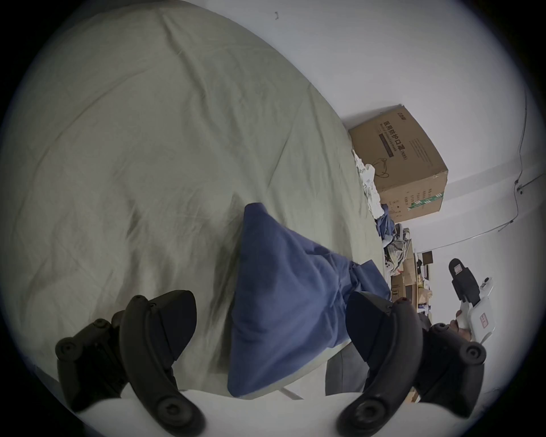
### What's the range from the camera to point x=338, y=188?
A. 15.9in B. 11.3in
A. 15.9in

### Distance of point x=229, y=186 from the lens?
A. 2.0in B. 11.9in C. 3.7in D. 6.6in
D. 6.6in

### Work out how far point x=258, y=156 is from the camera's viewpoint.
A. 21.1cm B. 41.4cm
A. 21.1cm

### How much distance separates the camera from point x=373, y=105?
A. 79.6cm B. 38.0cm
A. 79.6cm

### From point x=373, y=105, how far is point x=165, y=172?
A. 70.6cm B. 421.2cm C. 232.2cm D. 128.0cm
D. 128.0cm

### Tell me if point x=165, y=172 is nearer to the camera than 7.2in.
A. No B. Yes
B. Yes

